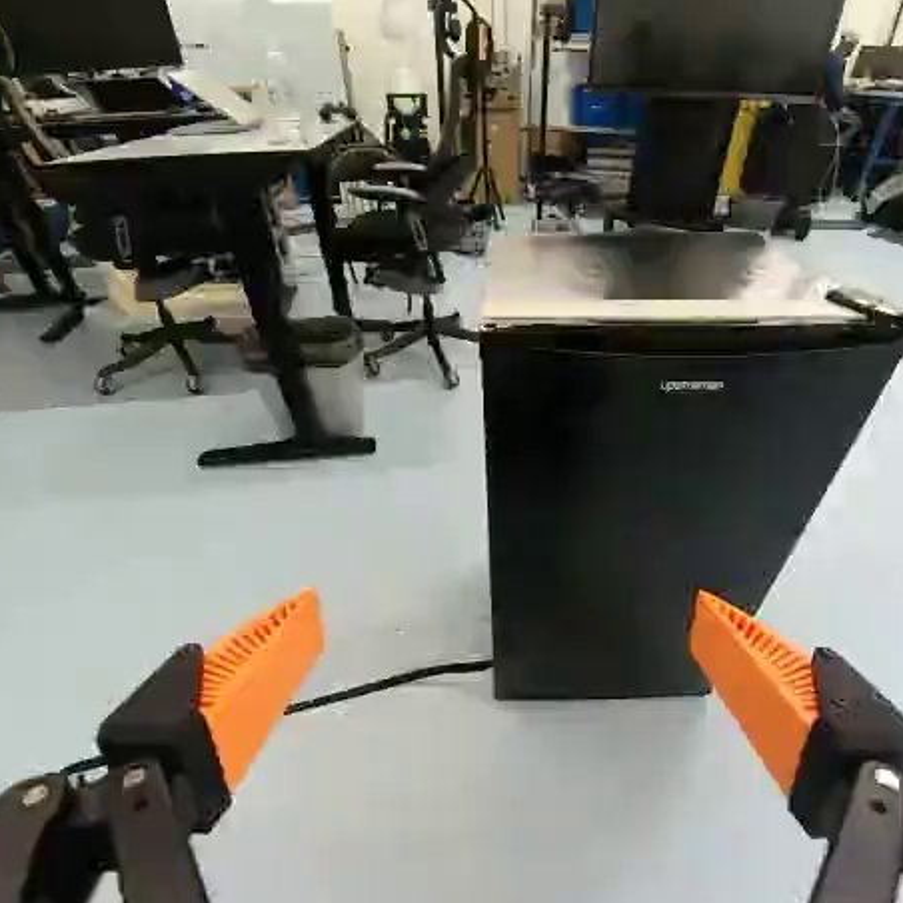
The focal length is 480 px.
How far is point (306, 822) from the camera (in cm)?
78.3
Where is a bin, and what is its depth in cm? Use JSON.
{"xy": [322, 376], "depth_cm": 143.5}
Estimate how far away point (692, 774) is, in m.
0.853
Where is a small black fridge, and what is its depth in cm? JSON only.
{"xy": [624, 536], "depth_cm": 67.8}
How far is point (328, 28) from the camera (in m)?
3.745
